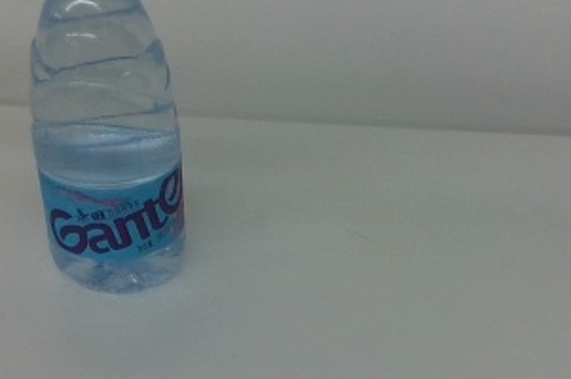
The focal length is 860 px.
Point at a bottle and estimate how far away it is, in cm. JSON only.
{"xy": [105, 126], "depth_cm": 36.9}
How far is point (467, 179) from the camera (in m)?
0.538
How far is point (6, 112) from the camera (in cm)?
58.2
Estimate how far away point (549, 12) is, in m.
0.607
